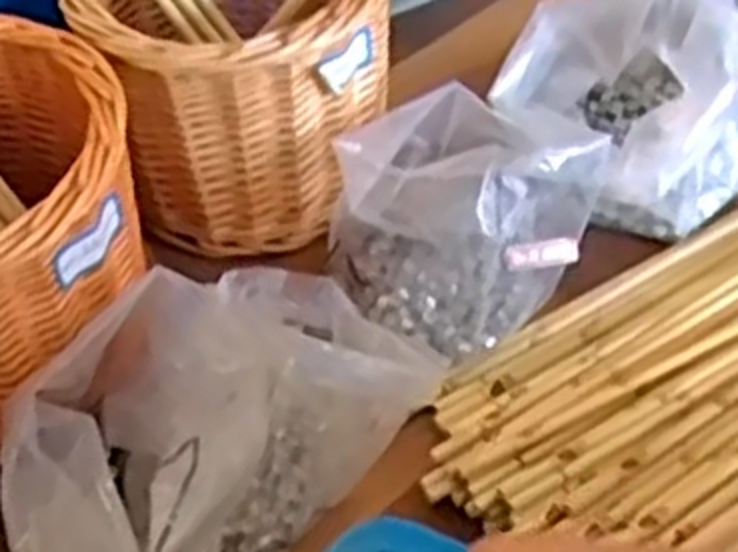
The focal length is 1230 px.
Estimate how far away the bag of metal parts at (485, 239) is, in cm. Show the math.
Edge pixels: (477, 95), (398, 333)
Actual span ≈ 12.4 cm
Span in the image = sqrt((477 - 398)^2 + (333 - 95)^2) = 251 px
Distance from the camera = focal length * actual span / span in the image = 1230 * 12.4 / 251 = 60.8 cm
